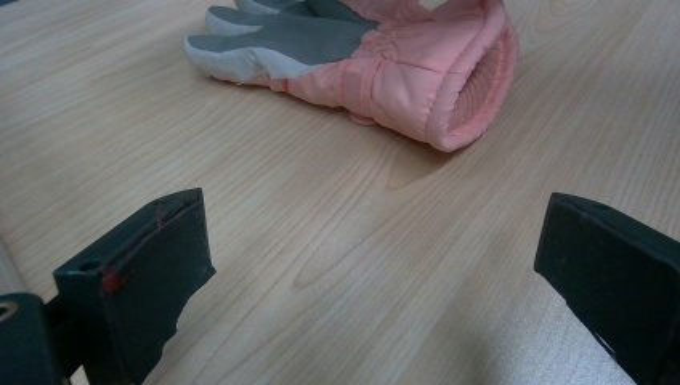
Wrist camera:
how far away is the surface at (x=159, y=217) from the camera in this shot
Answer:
~2.8 in
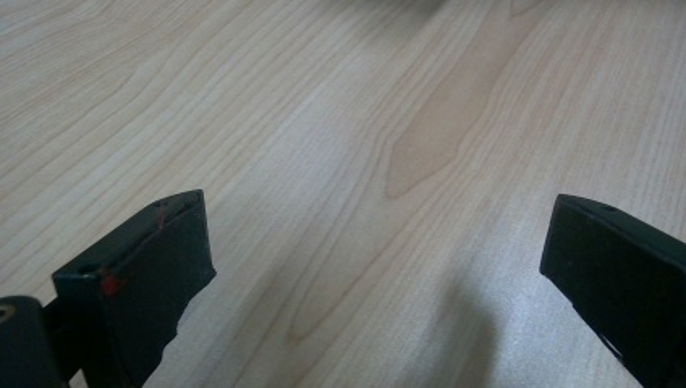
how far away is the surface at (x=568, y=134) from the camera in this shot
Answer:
~5.7 in
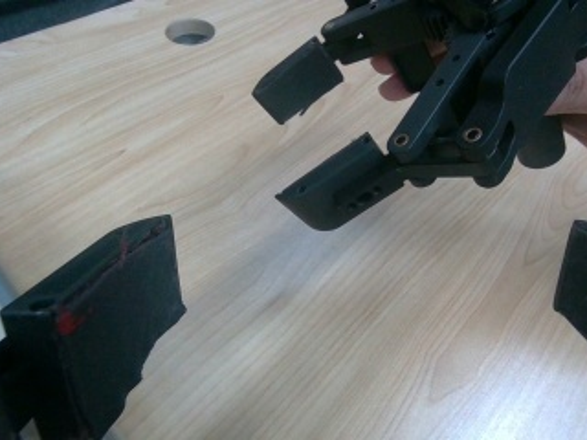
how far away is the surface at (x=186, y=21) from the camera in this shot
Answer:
~17.2 in
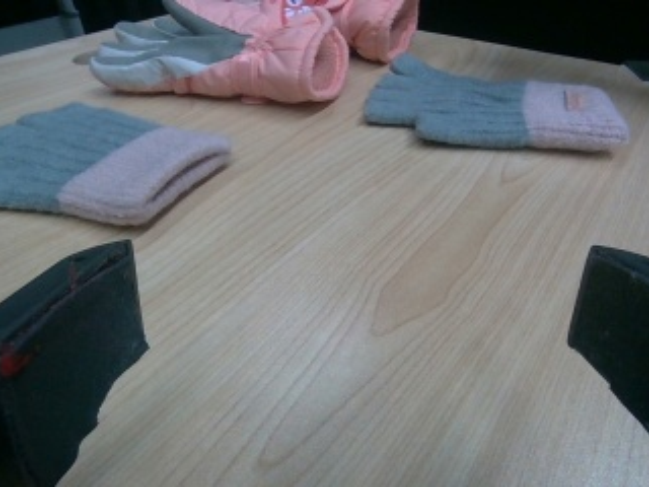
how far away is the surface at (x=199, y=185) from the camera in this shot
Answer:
~9.3 in
